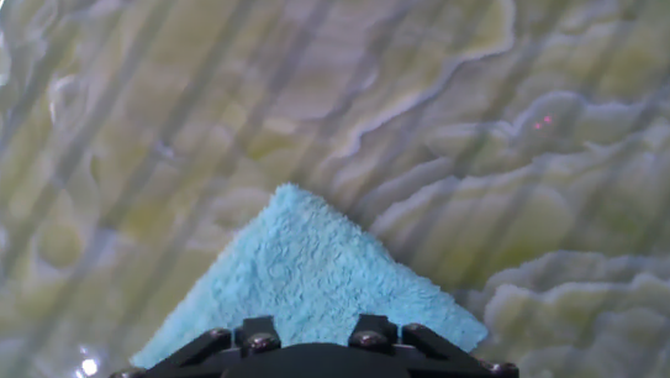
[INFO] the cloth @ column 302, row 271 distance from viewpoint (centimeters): 31.6
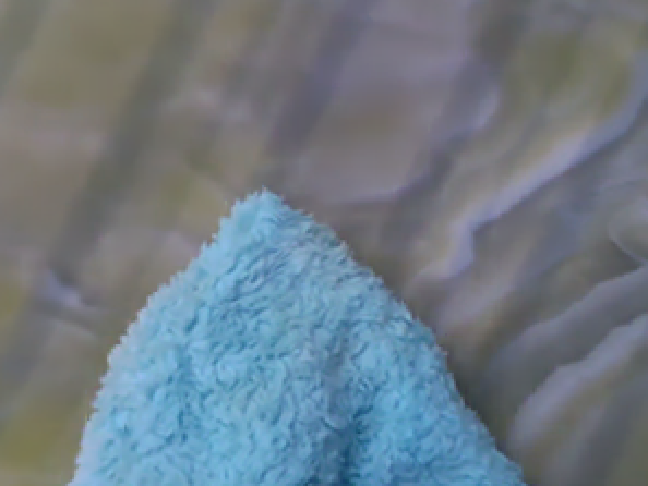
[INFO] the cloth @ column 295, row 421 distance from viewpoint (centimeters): 17.7
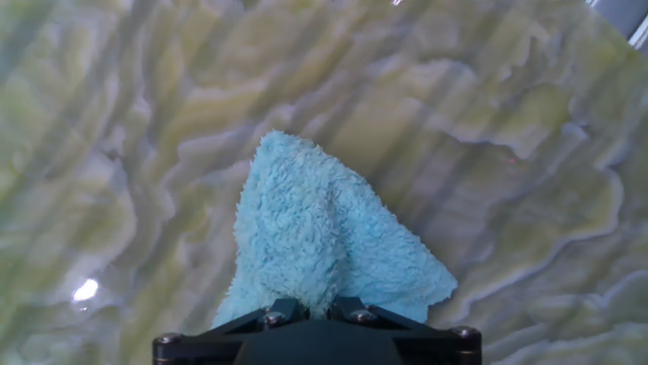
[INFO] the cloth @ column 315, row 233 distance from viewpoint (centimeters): 17.9
